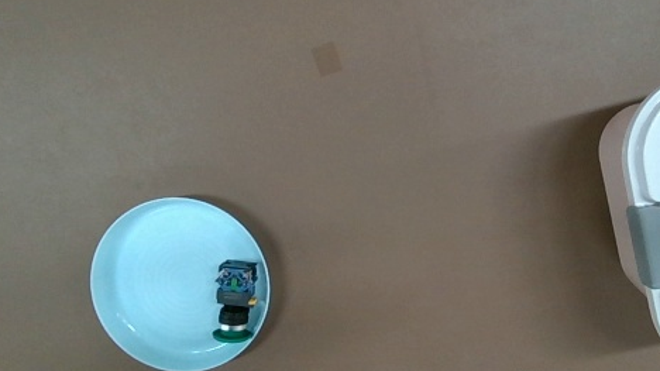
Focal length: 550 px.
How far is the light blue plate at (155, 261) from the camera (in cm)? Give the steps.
Actual size ≈ 18.4 cm
Opposite edges: (90, 284), (268, 284)
Size in pixels = 268 − 90 = 178 px
Distance = focal length × actual size ÷ size in pixels = 550 × 18.4 ÷ 178 = 56.9 cm
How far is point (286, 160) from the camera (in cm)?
55.9
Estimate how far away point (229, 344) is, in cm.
57.4
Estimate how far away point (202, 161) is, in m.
0.561
